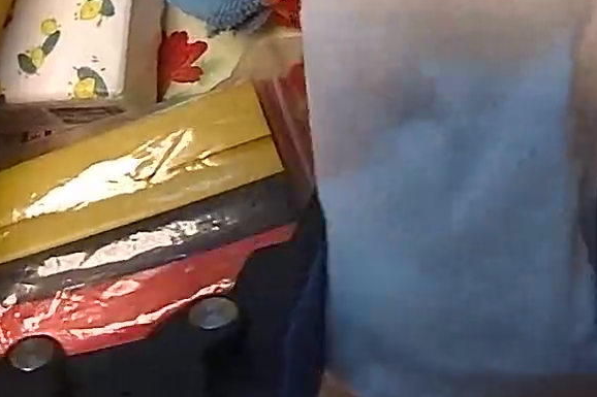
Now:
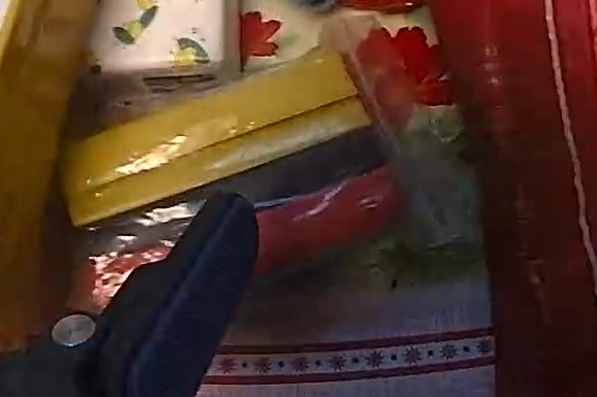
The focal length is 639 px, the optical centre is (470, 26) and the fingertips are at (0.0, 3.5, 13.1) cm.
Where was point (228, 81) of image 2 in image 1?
[137, 114]
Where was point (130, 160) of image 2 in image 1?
[31, 201]
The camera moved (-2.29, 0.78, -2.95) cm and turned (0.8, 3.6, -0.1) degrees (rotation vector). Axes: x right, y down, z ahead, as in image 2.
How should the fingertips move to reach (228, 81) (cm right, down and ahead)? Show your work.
In image 1: (137, 114)
Lens distortion: too large to triangulate
Estimated depth: about 15.8 cm
Right of the camera: about -6.3 cm
Down from the camera: about 1.5 cm
From the fingertips = (right, down, depth) - fingertips = (-6.3, 1.5, 15.8) - (0.0, 3.5, 13.1) = (-6.3, -2.0, 2.7) cm
Would closing now pinch that exact spot? no
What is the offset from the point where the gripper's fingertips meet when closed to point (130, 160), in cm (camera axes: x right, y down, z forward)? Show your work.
In image 1: (31, 201)
Lens distortion: too large to triangulate
Estimated depth: about 13.6 cm
Right of the camera: about -8.2 cm
Down from the camera: about 3.2 cm
From the fingertips = (right, down, depth) - fingertips = (-8.2, 3.2, 13.6) - (0.0, 3.5, 13.1) = (-8.2, -0.3, 0.5) cm
Would closing now pinch that exact spot? no
